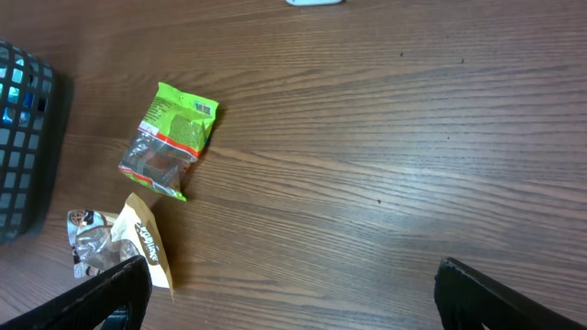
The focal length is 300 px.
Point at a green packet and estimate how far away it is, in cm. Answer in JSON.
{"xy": [168, 143], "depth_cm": 44.2}
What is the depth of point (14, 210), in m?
0.554
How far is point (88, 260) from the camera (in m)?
0.435
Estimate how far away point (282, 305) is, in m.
0.375
